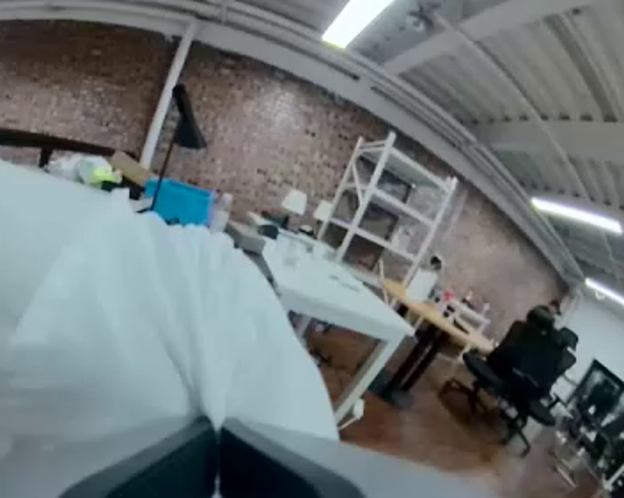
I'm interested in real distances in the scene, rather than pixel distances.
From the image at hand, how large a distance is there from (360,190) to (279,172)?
2.910ft

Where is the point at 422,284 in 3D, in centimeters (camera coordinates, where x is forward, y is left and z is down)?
(200.1, -81.1, 23.8)

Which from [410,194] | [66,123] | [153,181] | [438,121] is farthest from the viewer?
[410,194]

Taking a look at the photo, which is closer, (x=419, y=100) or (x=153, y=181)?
(x=153, y=181)

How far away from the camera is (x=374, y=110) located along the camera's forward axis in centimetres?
316.7

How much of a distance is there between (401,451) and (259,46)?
3749mm

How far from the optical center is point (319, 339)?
239.7cm

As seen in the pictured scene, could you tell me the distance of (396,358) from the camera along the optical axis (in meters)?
2.816

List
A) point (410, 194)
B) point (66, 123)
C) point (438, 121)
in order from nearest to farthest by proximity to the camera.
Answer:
point (66, 123) < point (438, 121) < point (410, 194)

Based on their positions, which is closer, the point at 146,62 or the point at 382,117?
the point at 146,62

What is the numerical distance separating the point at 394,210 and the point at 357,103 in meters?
1.287

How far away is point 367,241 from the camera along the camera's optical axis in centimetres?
355.3

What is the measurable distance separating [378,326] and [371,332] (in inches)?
1.28

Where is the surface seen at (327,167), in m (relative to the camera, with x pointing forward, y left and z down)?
(3.154, -0.192, -0.925)

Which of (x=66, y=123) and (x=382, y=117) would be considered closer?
(x=66, y=123)

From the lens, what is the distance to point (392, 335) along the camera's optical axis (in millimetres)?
1038

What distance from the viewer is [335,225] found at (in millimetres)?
3337

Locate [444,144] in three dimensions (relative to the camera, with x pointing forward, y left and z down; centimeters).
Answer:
(354.8, -176.3, -135.9)

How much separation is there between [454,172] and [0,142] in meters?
4.520

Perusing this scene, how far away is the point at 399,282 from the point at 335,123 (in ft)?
7.250

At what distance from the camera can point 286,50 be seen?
8.874 feet

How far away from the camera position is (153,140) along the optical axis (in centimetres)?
235.0

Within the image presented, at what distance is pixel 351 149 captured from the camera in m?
3.203
